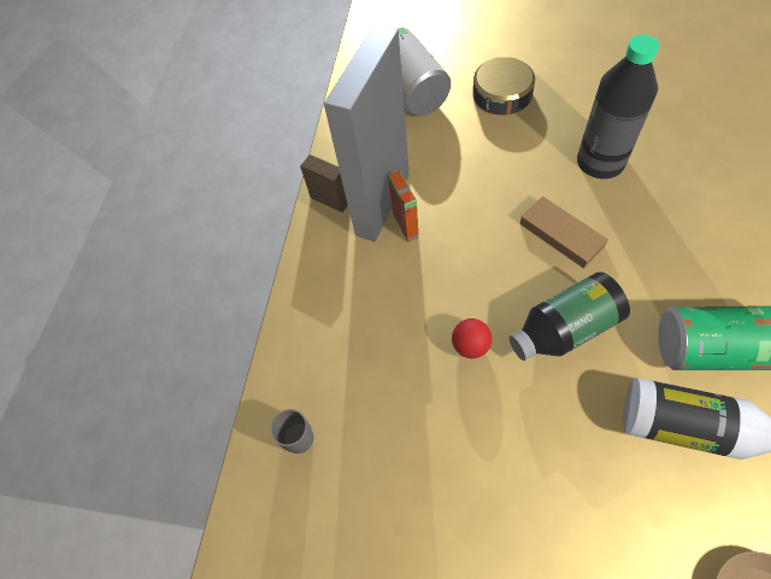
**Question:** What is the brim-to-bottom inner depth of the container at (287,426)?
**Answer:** ~0.044 m

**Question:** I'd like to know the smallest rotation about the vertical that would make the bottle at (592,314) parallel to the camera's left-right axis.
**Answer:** ~28°

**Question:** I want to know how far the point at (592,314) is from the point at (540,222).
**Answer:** ~0.152 m

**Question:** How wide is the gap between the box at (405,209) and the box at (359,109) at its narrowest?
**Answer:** ~0.004 m

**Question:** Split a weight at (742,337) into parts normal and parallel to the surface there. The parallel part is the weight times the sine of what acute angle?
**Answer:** ~21°

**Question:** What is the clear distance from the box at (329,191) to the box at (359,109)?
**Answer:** ~0.028 m

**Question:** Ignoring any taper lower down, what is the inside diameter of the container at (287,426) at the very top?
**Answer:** ~0.034 m

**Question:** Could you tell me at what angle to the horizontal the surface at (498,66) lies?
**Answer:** ~0°

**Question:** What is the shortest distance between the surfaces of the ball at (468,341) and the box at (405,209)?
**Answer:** ~0.137 m

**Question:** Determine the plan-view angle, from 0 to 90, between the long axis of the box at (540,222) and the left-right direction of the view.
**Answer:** ~45°

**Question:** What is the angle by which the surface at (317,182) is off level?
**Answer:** ~90°

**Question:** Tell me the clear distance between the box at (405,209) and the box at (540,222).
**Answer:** ~0.128 m

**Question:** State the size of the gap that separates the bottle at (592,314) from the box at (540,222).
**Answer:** ~0.028 m

